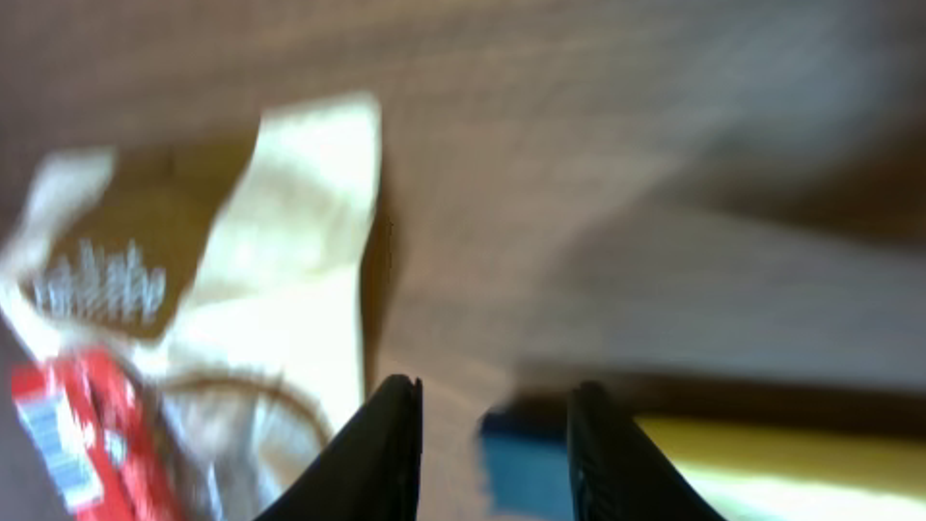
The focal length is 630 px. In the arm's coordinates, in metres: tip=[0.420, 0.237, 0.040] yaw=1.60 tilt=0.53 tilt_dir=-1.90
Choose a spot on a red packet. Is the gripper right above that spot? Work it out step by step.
Red packet: pixel (87, 421)
Going straight down, the gripper lands at: (605, 297)
Gap right in the picture ~ -0.136 m
Gap up in the picture ~ -0.051 m
Picture right, in the arm's axes = (cos(yaw), sin(yaw)) = (cos(1.60), sin(1.60)) = (-0.029, 1.000)
Picture up, in the arm's axes = (-sin(yaw), cos(yaw)) = (-1.000, -0.029)
Move = gap right * picture right + gap up * picture up = -0.136 * (-0.029, 1.000) + (-0.051) * (-1.000, -0.029) = (0.055, -0.135) m
Target = tip + move = (0.420, 0.237) + (0.055, -0.135) = (0.475, 0.102) m
Length of the move = sqrt(0.055**2 + (-0.135)**2) = 0.146 m
Lined up (within 0.02 m)? 0.146 >= 0.02, so no
